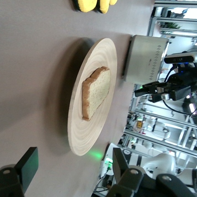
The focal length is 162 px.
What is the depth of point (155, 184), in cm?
10.4
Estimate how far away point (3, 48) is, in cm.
18.5
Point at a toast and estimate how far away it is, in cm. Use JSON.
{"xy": [96, 92], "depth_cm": 42.8}
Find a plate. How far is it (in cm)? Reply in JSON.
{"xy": [88, 134], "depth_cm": 46.7}
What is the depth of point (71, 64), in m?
0.339
